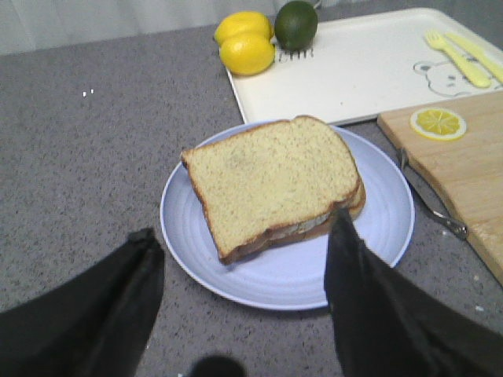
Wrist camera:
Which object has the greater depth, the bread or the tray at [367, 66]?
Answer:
the tray
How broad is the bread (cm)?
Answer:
13.7 cm
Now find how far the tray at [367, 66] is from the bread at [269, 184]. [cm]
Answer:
31.3 cm
